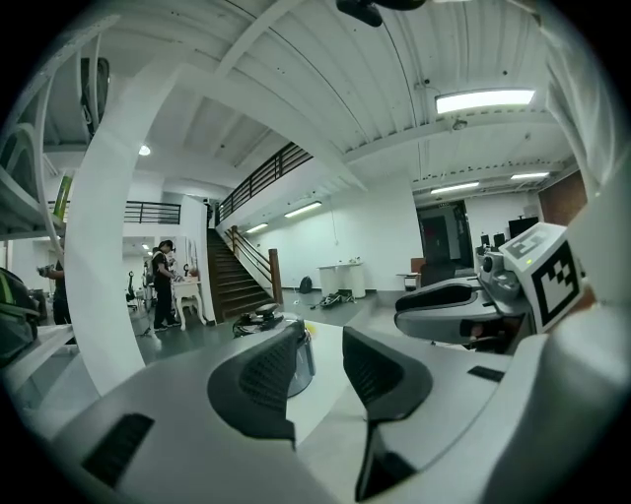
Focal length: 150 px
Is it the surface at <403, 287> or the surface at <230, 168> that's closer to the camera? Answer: I'd say the surface at <403, 287>.
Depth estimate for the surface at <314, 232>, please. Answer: The camera is 4.21 m from the surface at <314, 232>.
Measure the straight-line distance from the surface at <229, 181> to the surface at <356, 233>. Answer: The distance is about 6.38 m.
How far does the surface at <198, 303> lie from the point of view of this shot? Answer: About 2.10 m.
